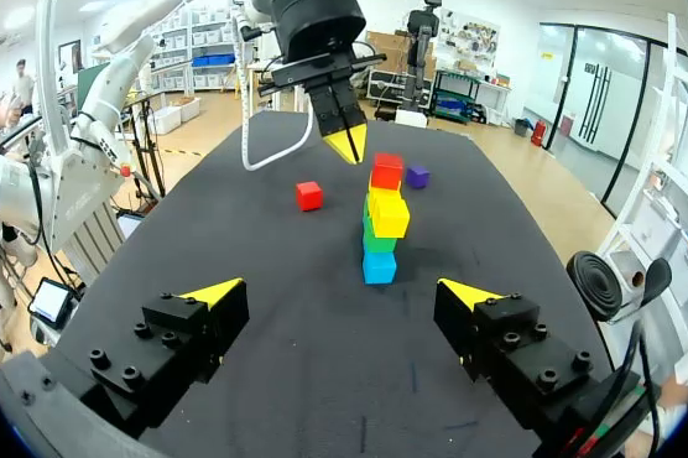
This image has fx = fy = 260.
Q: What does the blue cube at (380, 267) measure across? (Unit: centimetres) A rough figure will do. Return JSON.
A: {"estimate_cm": 4}
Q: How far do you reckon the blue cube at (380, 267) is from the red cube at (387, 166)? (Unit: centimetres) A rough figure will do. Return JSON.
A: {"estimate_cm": 11}
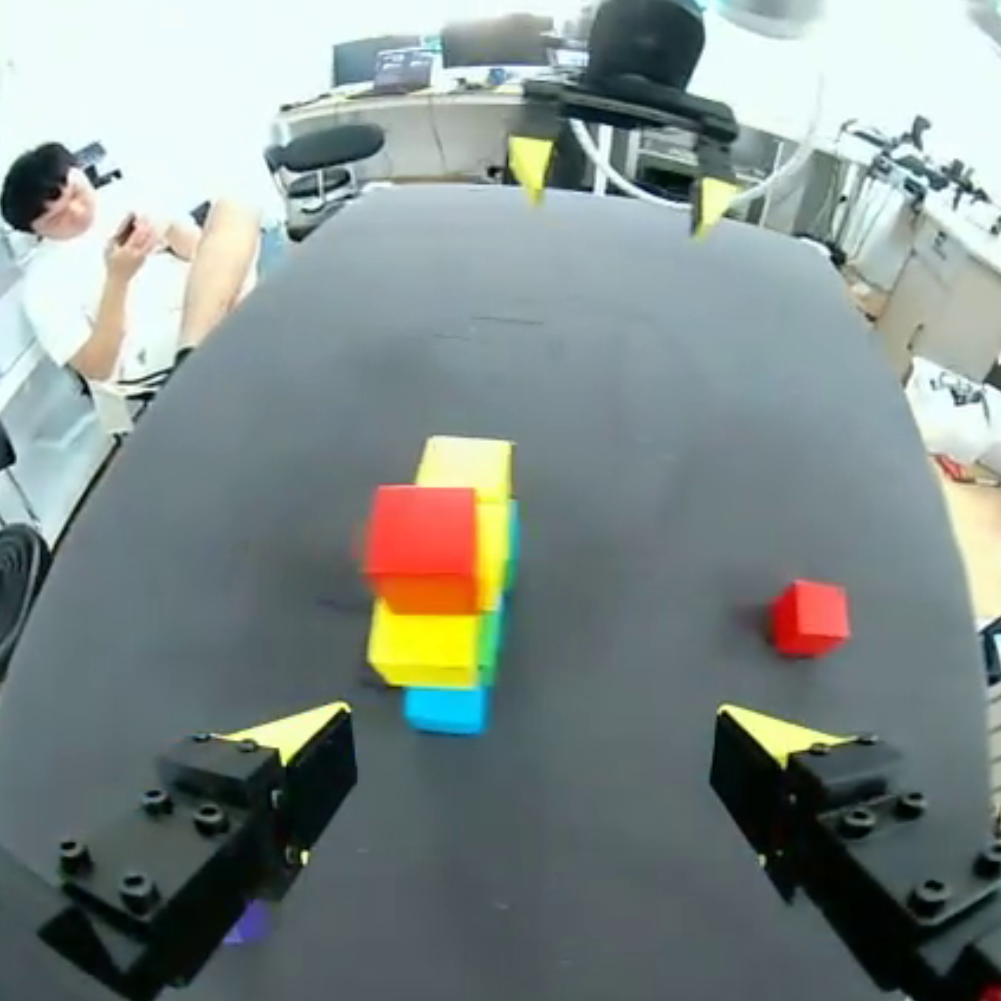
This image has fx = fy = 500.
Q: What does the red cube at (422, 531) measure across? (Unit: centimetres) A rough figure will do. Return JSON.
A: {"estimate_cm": 3}
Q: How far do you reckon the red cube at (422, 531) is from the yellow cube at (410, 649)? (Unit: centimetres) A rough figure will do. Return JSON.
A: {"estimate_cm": 4}
